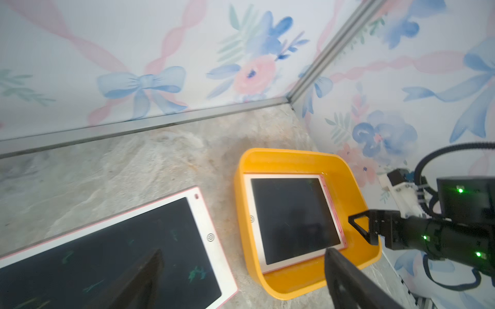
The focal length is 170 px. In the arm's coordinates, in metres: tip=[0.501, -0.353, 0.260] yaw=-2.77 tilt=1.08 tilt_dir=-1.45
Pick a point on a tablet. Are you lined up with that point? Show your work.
Tablet: at (147, 256)
Going straight down, the gripper lands at: (181, 265)
Gap right in the image ≈ -0.048 m
Gap up in the image ≈ -0.001 m
Image right, in the arm's axes = (cos(yaw), sin(yaw)) = (cos(-2.77), sin(-2.77)) = (-0.932, -0.363)
Image up, in the arm's axes = (-sin(yaw), cos(yaw)) = (0.363, -0.932)
Move = gap right × image right + gap up × image up = -0.048 × (-0.932, -0.363) + (-0.001) × (0.363, -0.932) = (0.044, 0.018) m
New position = tip + move = (0.501, -0.353) + (0.044, 0.018) = (0.545, -0.335) m
Distance to move = √(0.044² + 0.018²) = 0.048 m
Lined up (within 0.02 m)? 0.048 ≥ 0.02, so no
